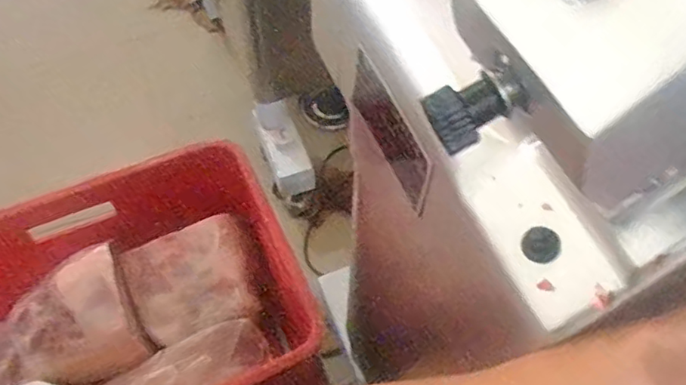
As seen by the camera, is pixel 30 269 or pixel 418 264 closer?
pixel 418 264

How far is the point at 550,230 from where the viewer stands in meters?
0.325

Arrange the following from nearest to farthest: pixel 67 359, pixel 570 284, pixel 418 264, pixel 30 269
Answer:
pixel 570 284 < pixel 418 264 < pixel 67 359 < pixel 30 269

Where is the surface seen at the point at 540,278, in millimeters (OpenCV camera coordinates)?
(109, 47, 325)

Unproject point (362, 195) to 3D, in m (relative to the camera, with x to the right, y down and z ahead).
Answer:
(0.022, 0.003, 0.679)

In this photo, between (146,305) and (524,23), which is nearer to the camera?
(524,23)

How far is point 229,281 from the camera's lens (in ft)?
2.864

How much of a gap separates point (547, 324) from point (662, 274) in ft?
0.210

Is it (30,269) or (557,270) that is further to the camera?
(30,269)

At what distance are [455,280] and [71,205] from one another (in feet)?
1.832

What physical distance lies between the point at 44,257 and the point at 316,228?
2.164ft

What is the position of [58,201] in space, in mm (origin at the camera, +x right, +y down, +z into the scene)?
(-408, 14, 845)

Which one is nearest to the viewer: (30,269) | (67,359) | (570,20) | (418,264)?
(570,20)

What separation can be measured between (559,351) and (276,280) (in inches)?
22.86

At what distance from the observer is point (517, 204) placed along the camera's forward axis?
1.103ft

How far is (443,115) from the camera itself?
0.186 meters

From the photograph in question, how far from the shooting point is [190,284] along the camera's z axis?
0.874m

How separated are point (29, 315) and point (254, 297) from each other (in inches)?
12.14

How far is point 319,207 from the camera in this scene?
1435 mm

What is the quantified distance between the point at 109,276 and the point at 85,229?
0.103m

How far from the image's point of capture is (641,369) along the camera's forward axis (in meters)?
0.287

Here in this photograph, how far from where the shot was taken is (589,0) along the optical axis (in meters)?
0.158

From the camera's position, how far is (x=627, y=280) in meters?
0.299
